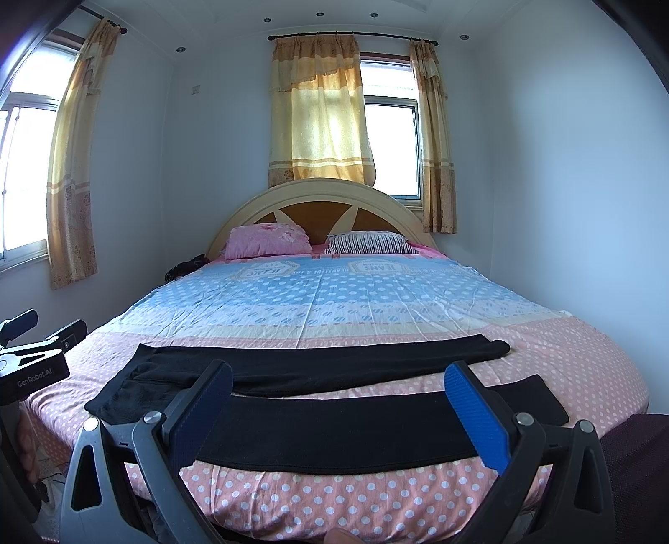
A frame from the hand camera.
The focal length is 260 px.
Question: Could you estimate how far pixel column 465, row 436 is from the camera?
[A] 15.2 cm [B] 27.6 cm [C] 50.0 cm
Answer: [B] 27.6 cm

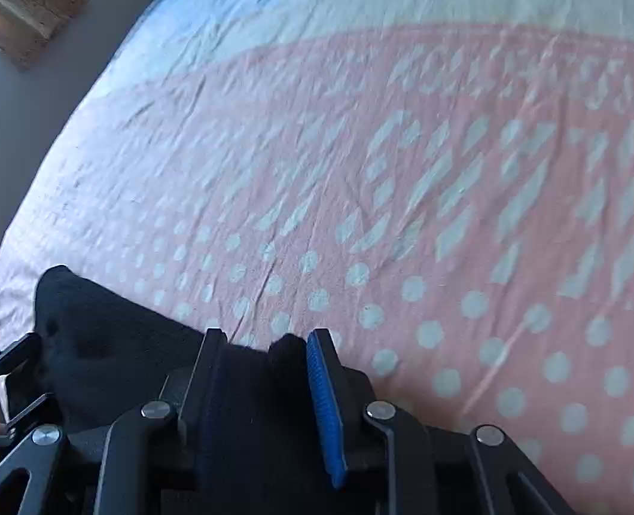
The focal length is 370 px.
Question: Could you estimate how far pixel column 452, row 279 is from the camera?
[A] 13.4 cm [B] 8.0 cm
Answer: [A] 13.4 cm

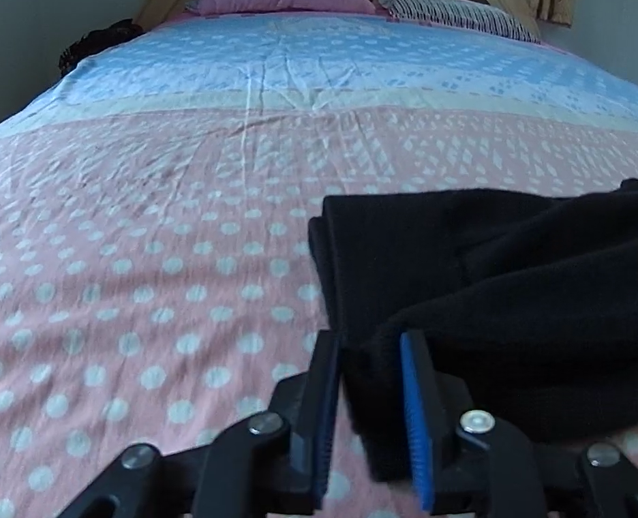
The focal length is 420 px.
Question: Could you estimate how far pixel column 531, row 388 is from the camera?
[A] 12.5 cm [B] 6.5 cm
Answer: [A] 12.5 cm

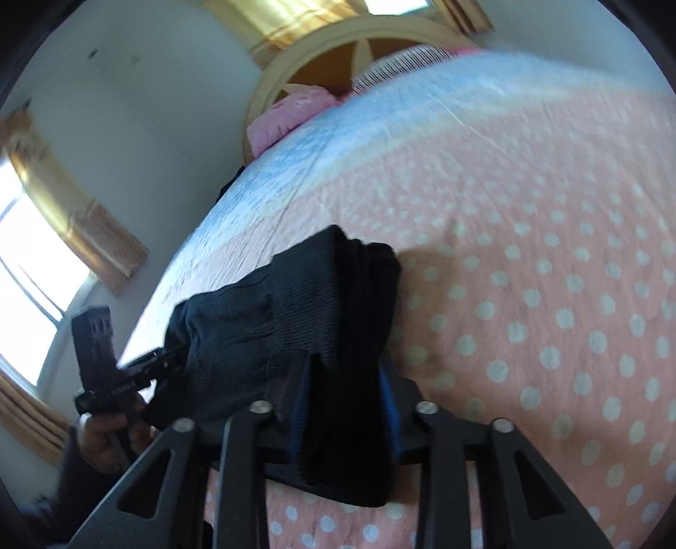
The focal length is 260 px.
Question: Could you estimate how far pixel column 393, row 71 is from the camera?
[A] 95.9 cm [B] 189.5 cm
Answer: [A] 95.9 cm

